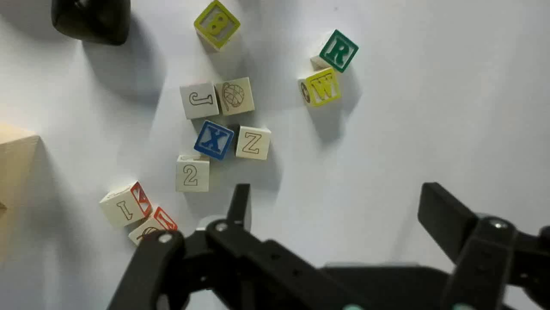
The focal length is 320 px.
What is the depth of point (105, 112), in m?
0.30
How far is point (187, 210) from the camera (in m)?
0.33
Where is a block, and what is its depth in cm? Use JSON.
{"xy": [255, 137], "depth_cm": 29.8}
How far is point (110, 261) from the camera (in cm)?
32.9
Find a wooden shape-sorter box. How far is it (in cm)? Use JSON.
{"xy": [18, 139], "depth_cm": 26.1}
